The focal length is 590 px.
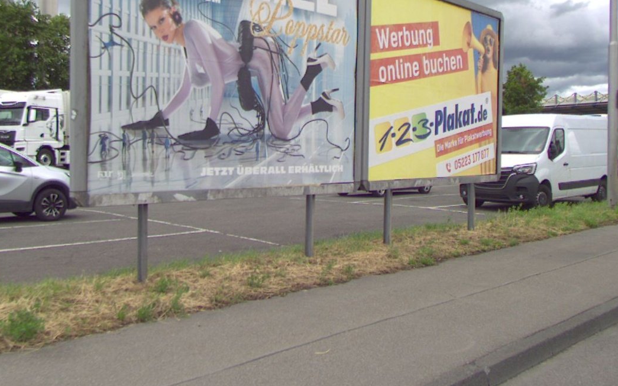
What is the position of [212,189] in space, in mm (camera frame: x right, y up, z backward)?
(-978, 31, -5877)

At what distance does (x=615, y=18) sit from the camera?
1354 centimetres

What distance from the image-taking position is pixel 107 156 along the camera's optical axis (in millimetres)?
5017

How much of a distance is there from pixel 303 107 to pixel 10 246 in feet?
15.5

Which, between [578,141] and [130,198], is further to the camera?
[578,141]

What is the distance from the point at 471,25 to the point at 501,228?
3.16 meters

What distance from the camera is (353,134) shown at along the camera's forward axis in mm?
7441

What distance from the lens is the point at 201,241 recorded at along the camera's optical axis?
898 cm

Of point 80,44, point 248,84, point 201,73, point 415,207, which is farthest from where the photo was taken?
point 415,207

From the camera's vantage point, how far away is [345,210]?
1399cm

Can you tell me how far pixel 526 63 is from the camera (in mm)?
79658

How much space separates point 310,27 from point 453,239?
151 inches

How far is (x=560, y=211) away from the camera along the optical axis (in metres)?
12.3

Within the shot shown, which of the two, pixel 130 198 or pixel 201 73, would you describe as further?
pixel 201 73

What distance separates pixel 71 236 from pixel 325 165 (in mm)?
4542

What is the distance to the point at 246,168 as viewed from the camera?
6.26 m

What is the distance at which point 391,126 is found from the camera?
8.03 metres

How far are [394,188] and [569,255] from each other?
2.43 meters

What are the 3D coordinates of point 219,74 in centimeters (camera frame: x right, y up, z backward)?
(-92, 117, -587)

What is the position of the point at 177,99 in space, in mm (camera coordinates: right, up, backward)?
(-1273, 870, -5529)

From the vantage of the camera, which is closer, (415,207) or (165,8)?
(165,8)

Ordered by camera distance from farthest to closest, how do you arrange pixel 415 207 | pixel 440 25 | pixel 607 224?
pixel 415 207 → pixel 607 224 → pixel 440 25

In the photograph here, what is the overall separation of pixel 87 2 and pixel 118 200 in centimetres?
167
